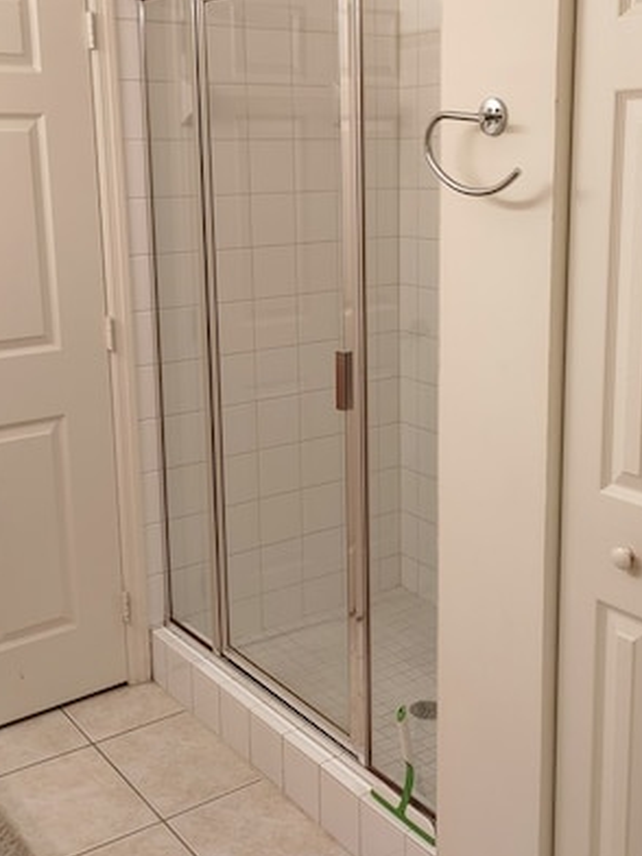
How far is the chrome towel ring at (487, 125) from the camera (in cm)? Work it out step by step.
Opposite edges: (460, 110), (481, 198)
Physical span ≈ 13.0 cm
Apparent span = sqrt((481 - 460)^2 + (198 - 110)^2) = 90 px
Focal length ≈ 1020 px
Depth = focal length * physical span / apparent span = 1020 * 13.0 / 90 = 147.3 cm
